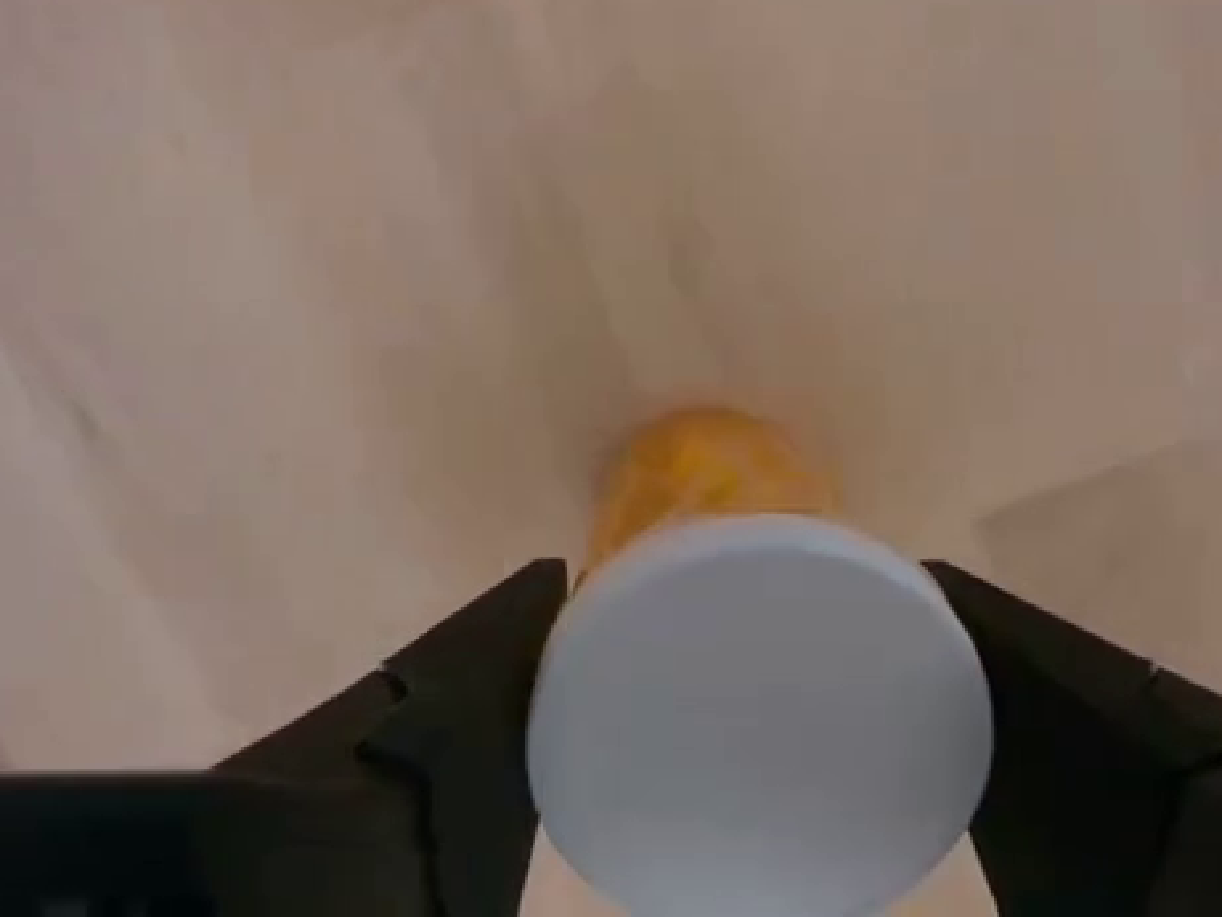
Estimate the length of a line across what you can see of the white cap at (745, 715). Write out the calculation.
Real span ≈ 4.1 cm
Endpoints: (531, 715), (990, 715)
Span in pixels = 990 - 531 = 459 px
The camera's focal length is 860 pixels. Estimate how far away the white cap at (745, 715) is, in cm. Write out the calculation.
Depth = focal length · real span / span in pixels = 860 · 4.1 / 459 = 7.7 cm
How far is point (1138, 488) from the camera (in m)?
0.141
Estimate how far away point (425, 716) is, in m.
0.065
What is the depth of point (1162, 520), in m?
0.143
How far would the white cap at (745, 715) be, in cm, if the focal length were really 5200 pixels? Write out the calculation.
Depth = focal length · real span / span in pixels = 5200 · 4.1 / 459 = 46.4 cm
